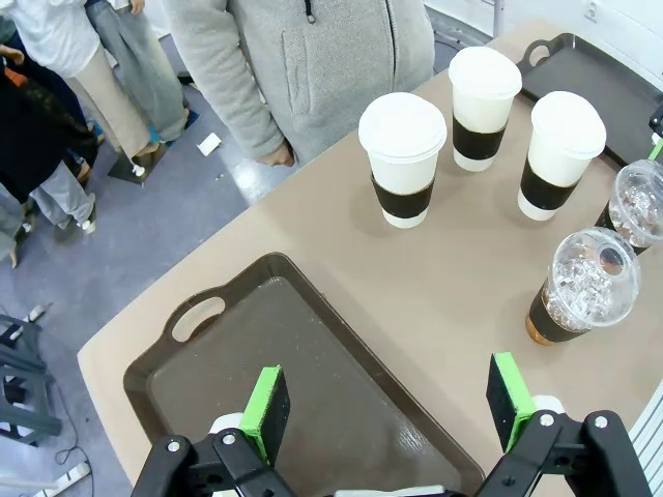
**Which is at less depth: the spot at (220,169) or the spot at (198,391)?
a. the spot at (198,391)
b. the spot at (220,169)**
a

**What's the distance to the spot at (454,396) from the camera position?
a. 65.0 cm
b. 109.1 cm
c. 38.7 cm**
c

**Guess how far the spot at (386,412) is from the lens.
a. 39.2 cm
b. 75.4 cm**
a

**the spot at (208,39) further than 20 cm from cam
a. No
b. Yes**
b

